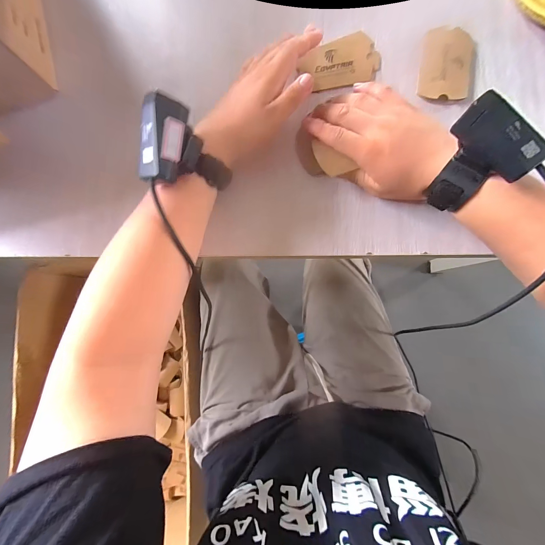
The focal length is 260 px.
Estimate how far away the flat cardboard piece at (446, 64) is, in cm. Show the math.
Edge pixels: (446, 26), (446, 102)
True size ≈ 9.1 cm
Apparent size = 102 − 26 = 76 px
Depth = focal length × true size / apparent size = 260 × 9.1 / 76 = 31.1 cm
